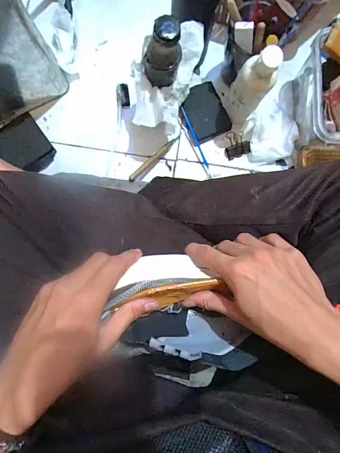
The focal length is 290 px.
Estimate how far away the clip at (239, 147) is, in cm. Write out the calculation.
Edges: (231, 131), (231, 160)
Real size ≈ 4.9 cm
Size in the image = 160 − 131 = 29 px
Distance = focal length × real size ÷ size in the image = 290 × 4.9 ÷ 29 = 49.0 cm
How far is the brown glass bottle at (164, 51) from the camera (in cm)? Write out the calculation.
Edges: (174, 17), (153, 86)
Real size ≈ 9.5 cm
Size in the image = √((174 − 153)² + (86 − 17)²) = 72 px
Distance = focal length × real size ÷ size in the image = 290 × 9.5 ÷ 72 = 38.3 cm
